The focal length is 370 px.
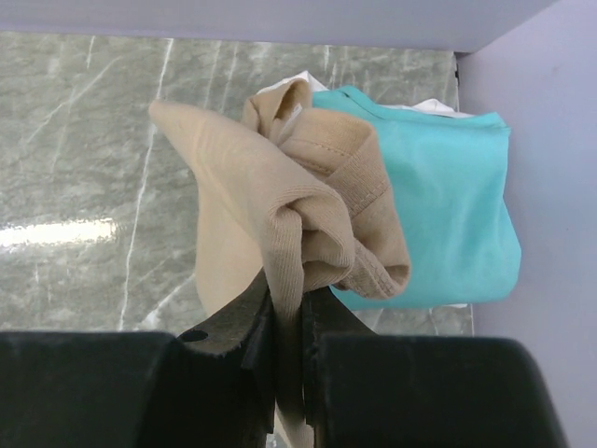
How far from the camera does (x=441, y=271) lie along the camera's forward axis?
33.5 centimetres

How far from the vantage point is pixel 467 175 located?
1.174ft

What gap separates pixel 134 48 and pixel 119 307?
0.808 ft

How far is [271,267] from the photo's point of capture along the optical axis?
104 mm

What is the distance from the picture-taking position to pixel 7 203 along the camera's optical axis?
0.318m

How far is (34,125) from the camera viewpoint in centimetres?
32.3

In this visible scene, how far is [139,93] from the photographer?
13.63 inches

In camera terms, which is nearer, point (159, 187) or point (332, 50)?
point (159, 187)

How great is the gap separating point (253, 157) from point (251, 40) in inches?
11.92

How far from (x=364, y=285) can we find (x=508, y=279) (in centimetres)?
29.4

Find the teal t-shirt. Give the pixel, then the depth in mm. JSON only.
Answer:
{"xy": [448, 205], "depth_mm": 349}

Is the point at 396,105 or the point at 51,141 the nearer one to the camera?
the point at 51,141

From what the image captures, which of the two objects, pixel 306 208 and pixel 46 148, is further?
pixel 46 148

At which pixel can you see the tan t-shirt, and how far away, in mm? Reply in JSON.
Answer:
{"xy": [280, 187], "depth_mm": 106}

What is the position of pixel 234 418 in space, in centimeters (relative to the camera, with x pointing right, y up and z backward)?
(-1.1, -3.1, -5.7)

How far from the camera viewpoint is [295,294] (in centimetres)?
10.1

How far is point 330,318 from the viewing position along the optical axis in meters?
0.085

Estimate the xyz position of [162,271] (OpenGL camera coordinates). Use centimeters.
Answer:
(-13.9, -4.7, -35.5)

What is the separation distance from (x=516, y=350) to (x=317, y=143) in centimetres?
10.7
